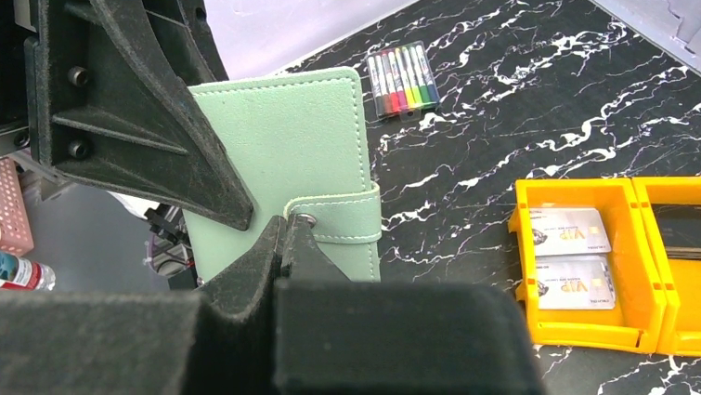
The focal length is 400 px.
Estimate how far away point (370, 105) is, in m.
0.69
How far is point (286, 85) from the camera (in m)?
0.13
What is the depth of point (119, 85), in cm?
14.2
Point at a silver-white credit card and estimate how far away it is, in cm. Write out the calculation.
Pixel: (574, 276)
Edge pixels: (575, 256), (575, 309)
Span in pixels = 309 - 256 = 53 px
Real span: about 6.3 cm
Distance = focal length * real span / span in pixels = 400 * 6.3 / 53 = 47.5 cm
